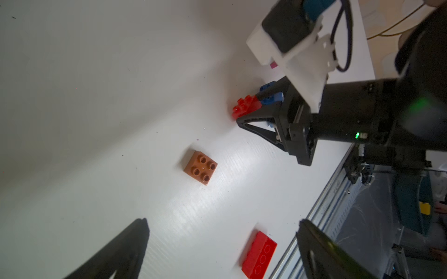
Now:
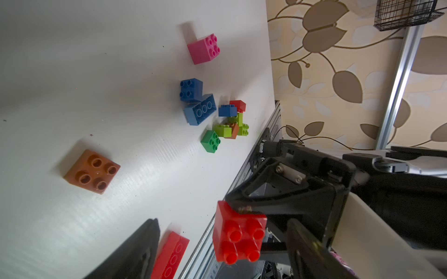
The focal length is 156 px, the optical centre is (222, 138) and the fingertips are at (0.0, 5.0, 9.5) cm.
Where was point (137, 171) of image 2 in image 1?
[228, 169]
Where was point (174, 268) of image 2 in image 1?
[264, 268]
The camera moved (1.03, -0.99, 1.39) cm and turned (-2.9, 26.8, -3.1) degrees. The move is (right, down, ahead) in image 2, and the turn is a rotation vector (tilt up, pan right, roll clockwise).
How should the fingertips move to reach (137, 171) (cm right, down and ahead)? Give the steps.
In image 1: (228, 169)
Lens distortion: small
With the camera's turn undone = (228, 169) rotated by (2.9, -26.8, 3.1) degrees = (149, 162)
Disparity in x = 149 - 137 = 12 px
Pixels from centre = 149 - 222 = -73 px
Depth = (focal length × move right - pixels from centre × move ahead) / disparity = (156 × 1.03 - (-73) × 1.39) / 12 = (160.68 - (-101.47)) / 12 = 262.15 / 12 = 21.8 cm
Right of the camera ≈ -12.0 cm
Down from the camera ≈ 4.2 cm
Offset = (right, down, depth) - fingertips = (-12.0, 4.2, 21.8) - (0.0, 5.0, 9.5) = (-12.0, -0.8, 12.3) cm
Is that point where the fingertips would close? no
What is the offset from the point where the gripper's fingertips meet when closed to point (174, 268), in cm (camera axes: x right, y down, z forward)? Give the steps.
In image 1: (264, 268)
Lens distortion: small
With the camera's turn undone = (264, 268) rotated by (2.9, -26.8, 3.1) degrees = (183, 255)
Disparity in y = 255 - 268 = -13 px
Pixels from centre = 255 - 138 = 117 px
Depth = (focal length × move down - pixels from centre × move ahead) / disparity = (156 × (-0.99) - 117 × 1.39) / (-13) = (-154.44 - 162.63) / (-13) = -317.07 / (-13) = 24.4 cm
Right of the camera ≈ -7.6 cm
Down from the camera ≈ 19.1 cm
Offset = (right, down, depth) - fingertips = (-7.6, 19.1, 24.4) - (0.0, 5.0, 9.5) = (-7.6, 14.1, 14.9) cm
Is that point where the fingertips would close? no
